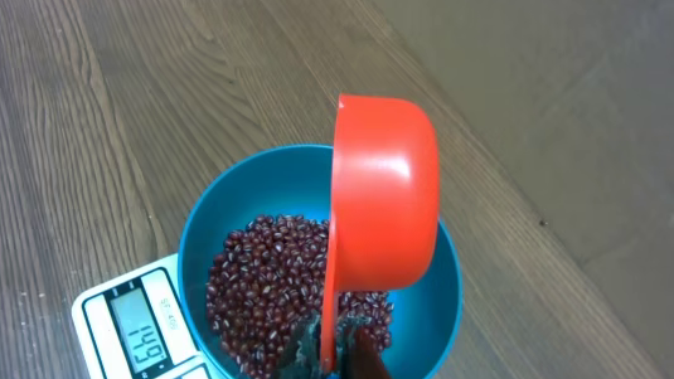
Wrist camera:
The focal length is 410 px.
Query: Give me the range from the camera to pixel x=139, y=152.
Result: 0.359 m
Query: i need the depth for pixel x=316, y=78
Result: 0.477 m
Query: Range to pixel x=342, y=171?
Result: 0.106 m
